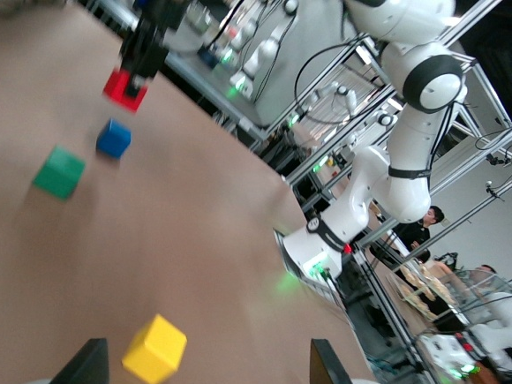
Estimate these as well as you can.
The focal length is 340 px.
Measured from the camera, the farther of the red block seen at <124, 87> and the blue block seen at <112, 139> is the blue block.
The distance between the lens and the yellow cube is 15.2 inches.
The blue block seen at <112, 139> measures 2.3 inches across.
